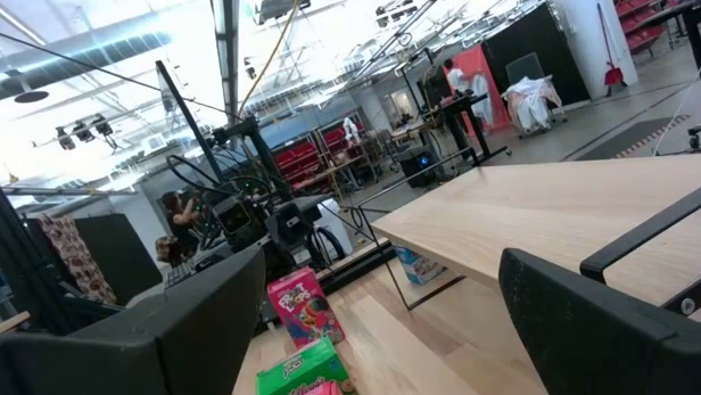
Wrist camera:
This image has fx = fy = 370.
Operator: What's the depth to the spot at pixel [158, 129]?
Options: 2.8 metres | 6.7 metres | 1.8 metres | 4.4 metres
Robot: 4.4 metres
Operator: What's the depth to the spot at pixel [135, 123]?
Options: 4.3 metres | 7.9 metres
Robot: 4.3 metres
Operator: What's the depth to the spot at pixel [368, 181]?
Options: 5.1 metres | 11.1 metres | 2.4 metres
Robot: 5.1 metres
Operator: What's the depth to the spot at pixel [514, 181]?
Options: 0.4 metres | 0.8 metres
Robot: 0.4 metres
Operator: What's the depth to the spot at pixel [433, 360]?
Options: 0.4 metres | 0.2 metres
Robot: 0.4 metres
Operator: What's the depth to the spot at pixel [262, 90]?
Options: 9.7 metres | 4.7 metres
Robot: 4.7 metres
